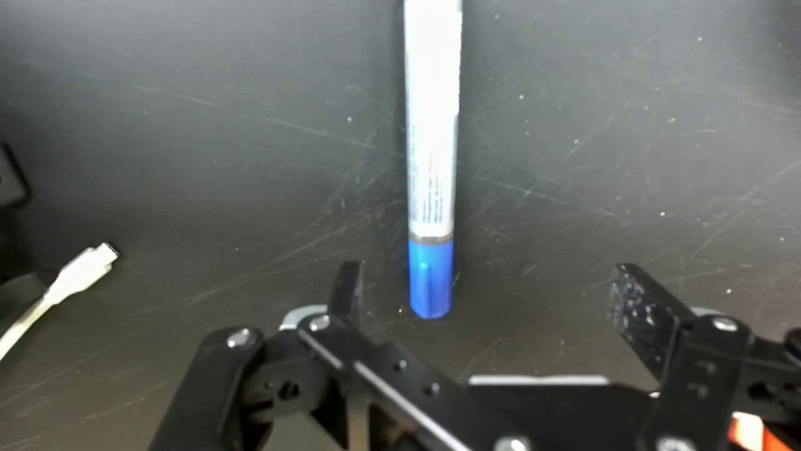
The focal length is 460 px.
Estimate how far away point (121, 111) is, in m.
0.168
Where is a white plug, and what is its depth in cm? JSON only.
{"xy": [82, 272], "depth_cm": 18.4}
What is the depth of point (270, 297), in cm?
20.1
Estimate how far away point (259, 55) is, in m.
0.163
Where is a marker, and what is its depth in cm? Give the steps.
Pixel: (430, 156)
Edge pixels: (407, 159), (456, 159)
Span in pixels = 456 − 407 = 49 px
True span ≈ 1.8 cm
Depth = focal length × true span ÷ span in pixels = 460 × 1.8 ÷ 49 = 16.9 cm
